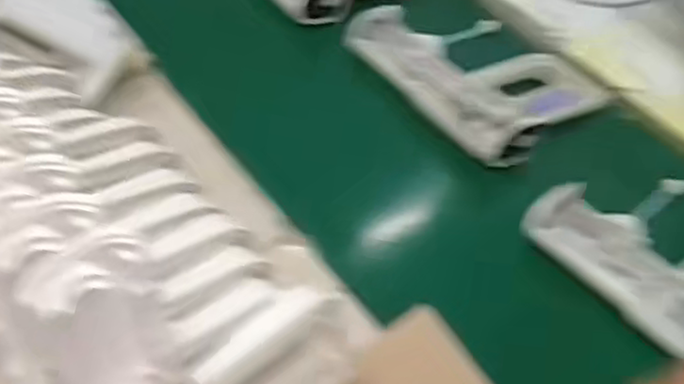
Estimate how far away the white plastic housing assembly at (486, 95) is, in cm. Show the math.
Opposite edges: (343, 36), (612, 99)
Physical size ≈ 28.1 cm
Apparent size = √((612 − 343)² + (99 − 36)²) = 276 px
Focal length ≈ 740 px
Distance = focal length × physical size ÷ apparent size = 740 × 28.1 ÷ 276 = 75.3 cm
